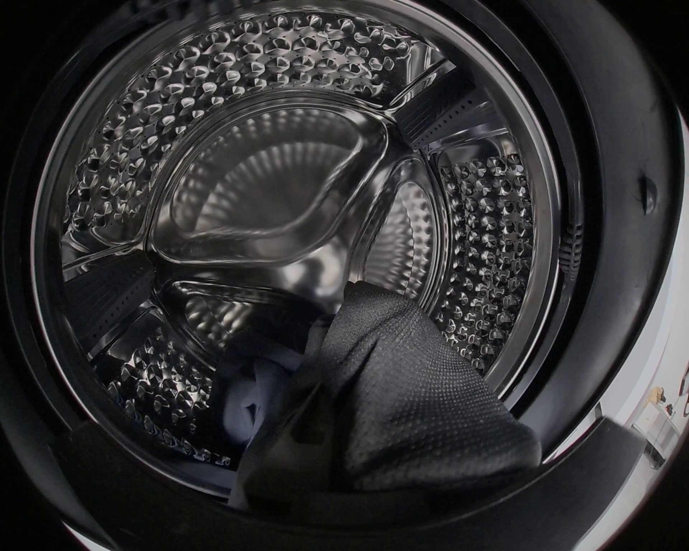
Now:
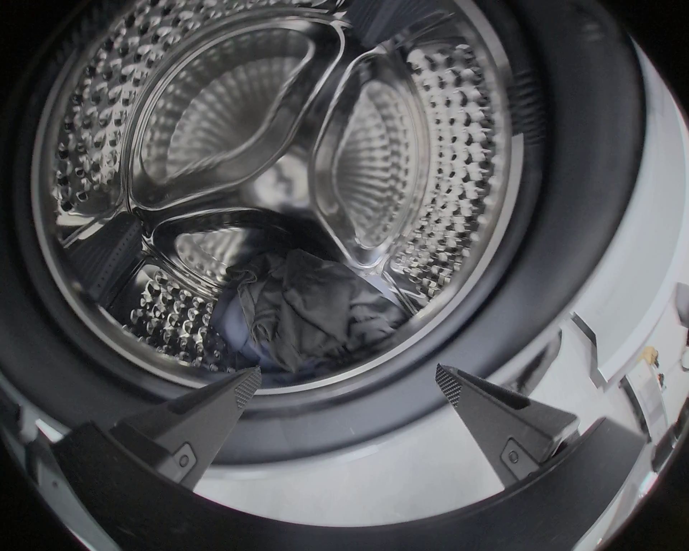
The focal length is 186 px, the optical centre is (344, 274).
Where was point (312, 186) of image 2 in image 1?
[344, 279]
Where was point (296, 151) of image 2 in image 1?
[333, 241]
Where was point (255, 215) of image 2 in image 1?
[279, 295]
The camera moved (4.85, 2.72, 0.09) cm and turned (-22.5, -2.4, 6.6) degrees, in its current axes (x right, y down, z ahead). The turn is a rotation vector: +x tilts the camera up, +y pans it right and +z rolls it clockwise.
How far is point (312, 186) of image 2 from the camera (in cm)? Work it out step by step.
In image 1: (344, 279)
Lens distortion: small
With the camera's turn undone = (344, 279) rotated by (22.5, 2.4, -6.6) degrees = (348, 202)
Parallax in x = 348 - 312 = 36 px
Pixels from centre = 348 - 344 = 4 px
Depth = (focal length * move right - pixels from centre * move ahead) / parallax = (186 * 4.85 - 4 * 0.09) / 36 = (902.1 - 0.36) / 36 = 901.74 / 36 = 25.0 cm
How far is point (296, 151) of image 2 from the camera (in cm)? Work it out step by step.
In image 1: (333, 241)
Lens distortion: too large to triangulate
Depth ≈ 21.0 cm
